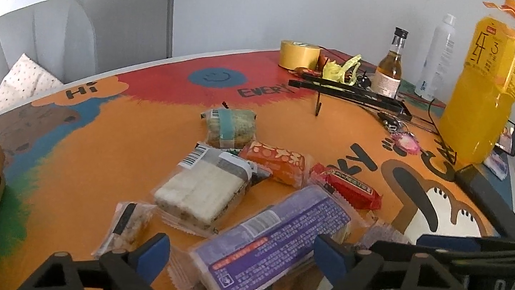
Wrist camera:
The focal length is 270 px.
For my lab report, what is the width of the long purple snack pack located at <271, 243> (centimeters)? 4.0 centimeters.
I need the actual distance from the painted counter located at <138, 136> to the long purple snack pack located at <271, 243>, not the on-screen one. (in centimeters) 19.1 centimeters.
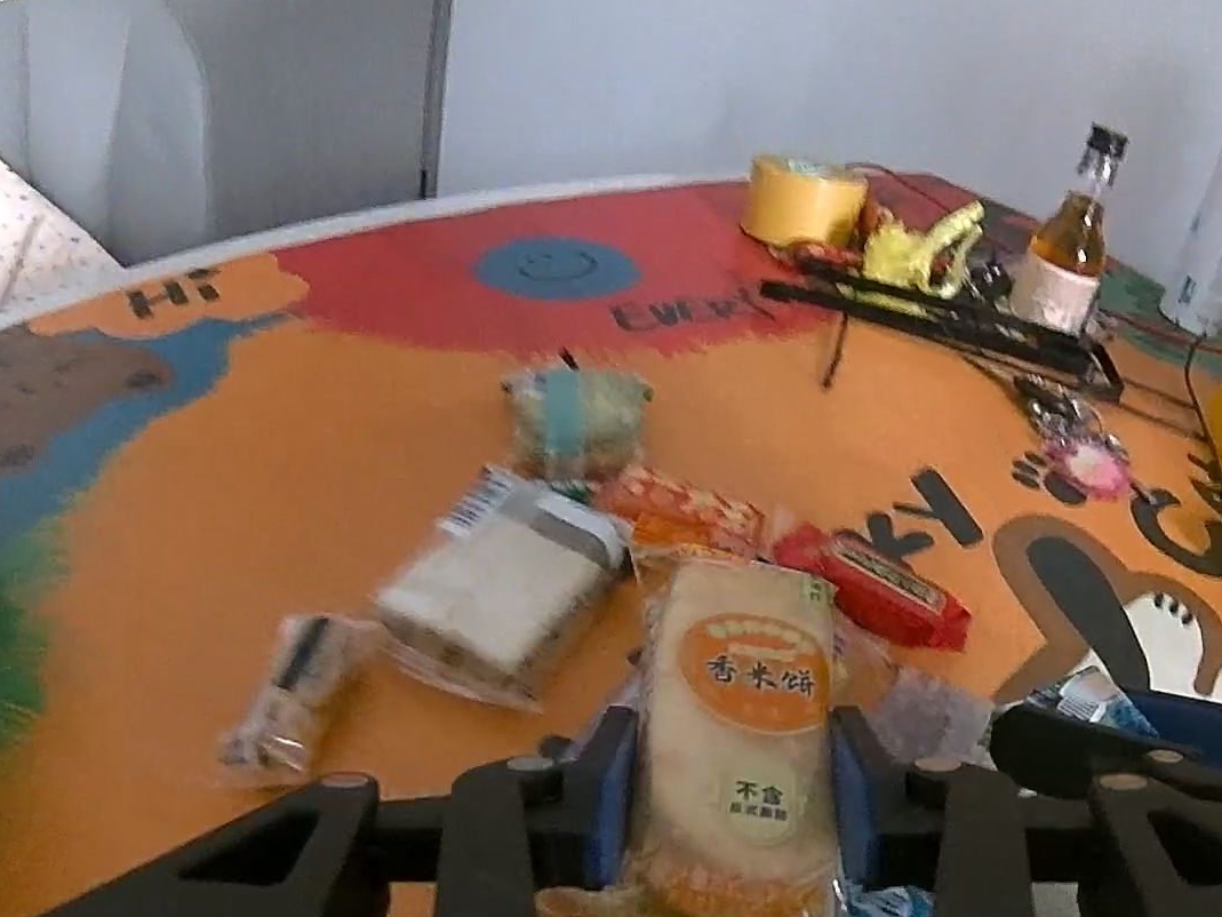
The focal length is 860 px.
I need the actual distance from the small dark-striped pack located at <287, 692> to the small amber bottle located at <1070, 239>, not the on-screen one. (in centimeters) 49.1 centimeters.
